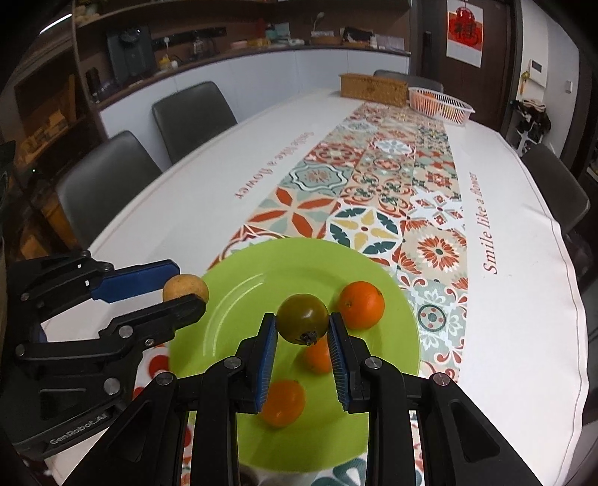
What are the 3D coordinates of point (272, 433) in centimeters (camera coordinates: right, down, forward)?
(-2.3, 13.5, 13.8)

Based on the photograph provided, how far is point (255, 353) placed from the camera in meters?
0.086

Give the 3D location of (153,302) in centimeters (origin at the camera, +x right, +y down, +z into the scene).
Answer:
(-17.9, 5.4, 23.1)

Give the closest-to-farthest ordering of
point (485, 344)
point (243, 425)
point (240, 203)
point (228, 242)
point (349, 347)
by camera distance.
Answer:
1. point (349, 347)
2. point (243, 425)
3. point (485, 344)
4. point (228, 242)
5. point (240, 203)

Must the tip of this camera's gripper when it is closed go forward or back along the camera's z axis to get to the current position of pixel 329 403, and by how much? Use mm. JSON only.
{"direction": "forward", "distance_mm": 27}

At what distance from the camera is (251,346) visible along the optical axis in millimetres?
93

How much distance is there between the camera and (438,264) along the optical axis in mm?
238

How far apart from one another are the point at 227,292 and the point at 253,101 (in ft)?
4.614

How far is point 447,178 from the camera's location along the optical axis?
352 mm

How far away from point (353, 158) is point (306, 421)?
1.339ft

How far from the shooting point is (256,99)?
3.903ft

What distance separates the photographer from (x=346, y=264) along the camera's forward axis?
8.83 inches

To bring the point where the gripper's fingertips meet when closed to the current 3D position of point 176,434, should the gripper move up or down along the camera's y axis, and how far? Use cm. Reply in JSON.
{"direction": "down", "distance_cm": 1.9}

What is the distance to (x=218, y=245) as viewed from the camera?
27.9cm

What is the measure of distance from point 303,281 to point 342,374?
153 mm

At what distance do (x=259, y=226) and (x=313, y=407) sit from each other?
0.220 meters

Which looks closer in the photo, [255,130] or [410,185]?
[410,185]

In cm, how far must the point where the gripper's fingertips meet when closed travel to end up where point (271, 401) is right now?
7.0

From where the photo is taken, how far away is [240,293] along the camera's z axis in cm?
22.2

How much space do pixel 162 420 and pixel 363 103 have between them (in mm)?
915

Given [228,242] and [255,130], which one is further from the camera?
[255,130]

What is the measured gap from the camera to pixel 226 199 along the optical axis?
13.36 inches

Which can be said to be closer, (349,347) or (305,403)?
(349,347)

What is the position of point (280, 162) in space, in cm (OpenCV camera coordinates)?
(-4.1, -17.7, 40.0)

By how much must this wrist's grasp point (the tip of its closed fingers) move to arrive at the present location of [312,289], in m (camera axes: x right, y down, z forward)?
(0.009, -0.005, 0.093)

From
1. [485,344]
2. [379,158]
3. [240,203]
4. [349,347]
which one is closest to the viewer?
[349,347]

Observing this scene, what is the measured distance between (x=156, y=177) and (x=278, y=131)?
50.4cm
